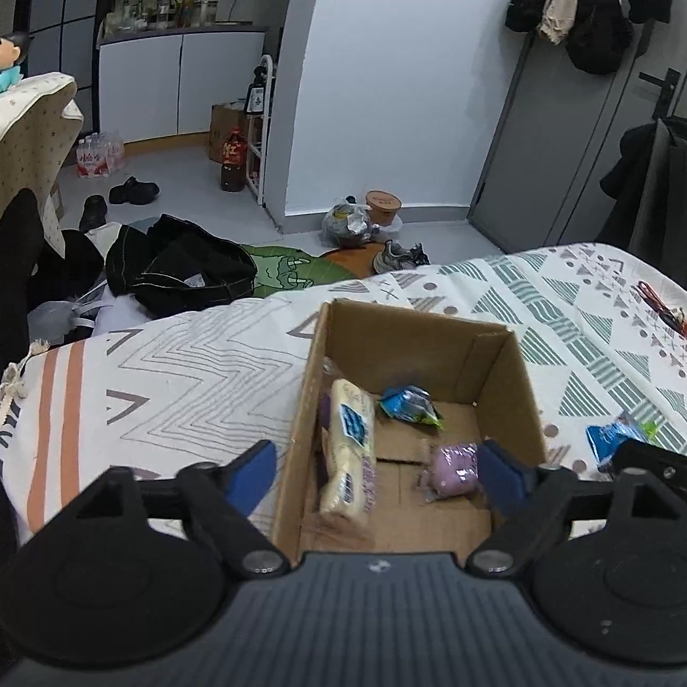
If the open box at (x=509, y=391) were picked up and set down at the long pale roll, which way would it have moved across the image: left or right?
Left.
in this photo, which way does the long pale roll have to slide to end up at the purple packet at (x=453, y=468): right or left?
Right.
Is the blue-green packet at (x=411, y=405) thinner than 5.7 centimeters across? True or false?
True.
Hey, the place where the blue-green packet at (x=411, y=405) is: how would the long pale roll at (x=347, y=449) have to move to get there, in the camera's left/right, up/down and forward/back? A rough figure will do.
5 centimeters to the right / 2 centimeters up / 6 centimeters forward.
